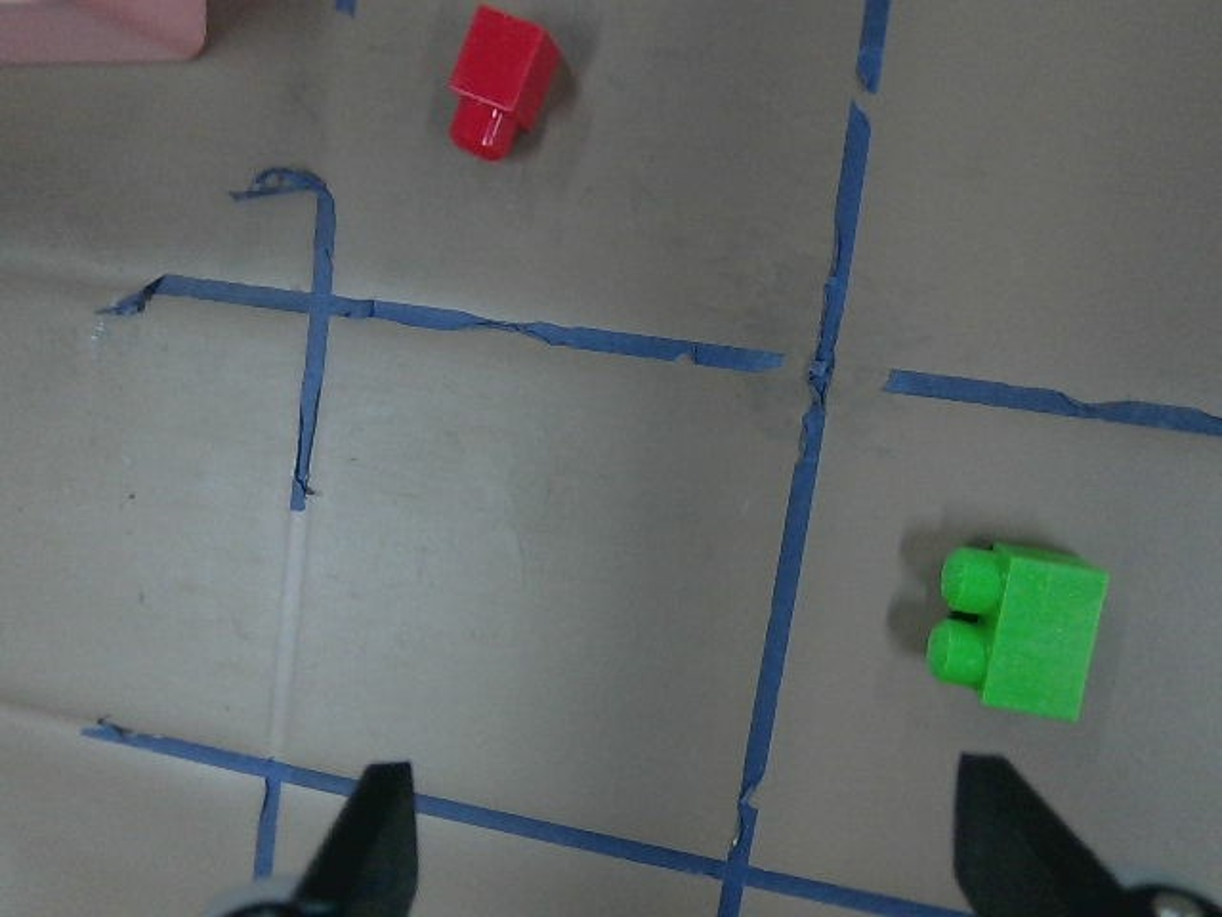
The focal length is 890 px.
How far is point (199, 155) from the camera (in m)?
0.431
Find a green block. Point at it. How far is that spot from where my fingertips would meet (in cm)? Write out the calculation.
Where the fingertips would meet: at (680, 778), depth ≈ 16.0 cm
Green block: at (1024, 648), depth ≈ 35.5 cm
Ahead = object depth − fingertip depth = 35.5 − 16.0 = 19.5 cm
Right of the fingertips ≈ 15.2 cm
Down from the fingertips ≈ 1.8 cm
Straight-line distance = √(ahead² + right² + down²) = √(19.5² + 15.2² + 1.8²) = 24.8 cm
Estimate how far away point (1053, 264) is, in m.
0.368
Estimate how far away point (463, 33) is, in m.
0.402
